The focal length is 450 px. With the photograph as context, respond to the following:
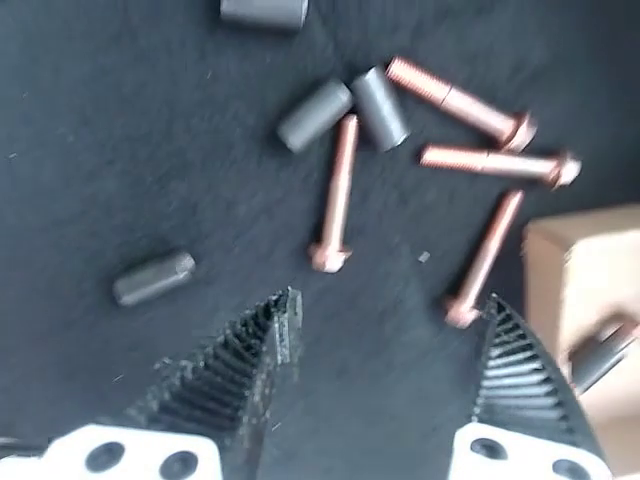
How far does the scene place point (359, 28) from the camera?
0.667 feet

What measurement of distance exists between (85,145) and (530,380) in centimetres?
20.3

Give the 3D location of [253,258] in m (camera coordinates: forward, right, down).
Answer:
(0.232, -0.039, 0.009)

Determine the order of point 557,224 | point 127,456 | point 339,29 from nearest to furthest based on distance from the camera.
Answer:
point 127,456 → point 339,29 → point 557,224

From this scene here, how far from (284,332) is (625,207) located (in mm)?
216

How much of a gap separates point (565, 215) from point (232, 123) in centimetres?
17.9

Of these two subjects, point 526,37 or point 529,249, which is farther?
point 529,249

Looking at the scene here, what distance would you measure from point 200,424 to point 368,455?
8.69 inches

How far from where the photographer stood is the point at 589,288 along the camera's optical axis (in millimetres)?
257

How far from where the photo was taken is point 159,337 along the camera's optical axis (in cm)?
23.9

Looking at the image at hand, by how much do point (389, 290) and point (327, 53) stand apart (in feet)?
0.406

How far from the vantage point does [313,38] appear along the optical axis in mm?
202

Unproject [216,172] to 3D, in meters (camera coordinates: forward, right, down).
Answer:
(0.216, -0.054, -0.033)

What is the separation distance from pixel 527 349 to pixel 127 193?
0.186 meters

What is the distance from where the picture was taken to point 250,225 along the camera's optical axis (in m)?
0.226

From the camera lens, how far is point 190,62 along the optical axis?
20.0 cm

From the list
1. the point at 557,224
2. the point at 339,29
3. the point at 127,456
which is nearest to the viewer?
the point at 127,456

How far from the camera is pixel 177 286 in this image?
0.760 feet

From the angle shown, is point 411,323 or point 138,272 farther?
point 411,323

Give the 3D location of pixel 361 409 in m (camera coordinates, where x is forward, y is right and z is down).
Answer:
(0.267, 0.019, 0.100)

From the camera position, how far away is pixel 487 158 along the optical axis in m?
0.221

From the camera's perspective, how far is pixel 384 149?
0.692 feet

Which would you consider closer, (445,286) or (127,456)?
(127,456)
